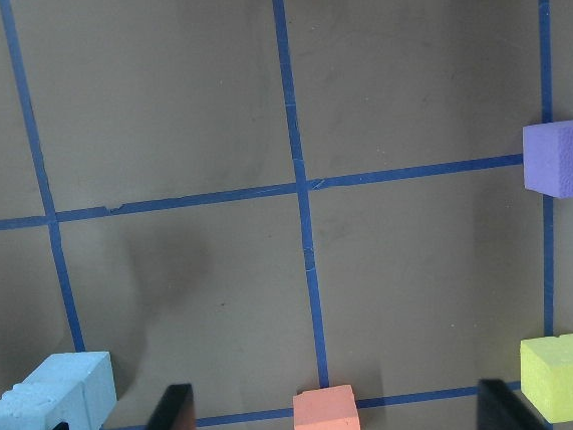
the point at (59,306) distance from viewpoint:
47.7 cm
distance from the point at (145,21) to the point at (569,394):
51.5 cm
the point at (569,394) depth:
42.0 cm
the point at (567,199) z distance from camera:
44.8 cm
